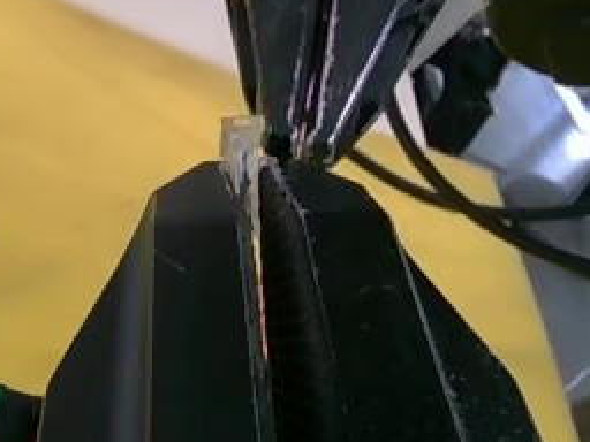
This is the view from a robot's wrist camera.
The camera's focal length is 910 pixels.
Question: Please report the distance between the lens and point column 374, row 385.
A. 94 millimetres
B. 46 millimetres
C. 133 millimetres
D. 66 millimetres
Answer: D

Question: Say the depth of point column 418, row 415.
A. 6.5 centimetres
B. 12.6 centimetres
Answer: A

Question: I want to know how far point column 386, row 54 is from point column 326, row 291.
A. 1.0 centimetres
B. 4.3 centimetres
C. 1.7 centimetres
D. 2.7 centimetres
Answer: B

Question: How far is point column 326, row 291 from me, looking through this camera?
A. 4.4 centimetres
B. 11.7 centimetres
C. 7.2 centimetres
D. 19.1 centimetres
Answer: C

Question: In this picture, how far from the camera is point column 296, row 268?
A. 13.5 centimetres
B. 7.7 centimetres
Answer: B

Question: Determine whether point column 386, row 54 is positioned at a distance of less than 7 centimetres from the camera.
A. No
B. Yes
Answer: A

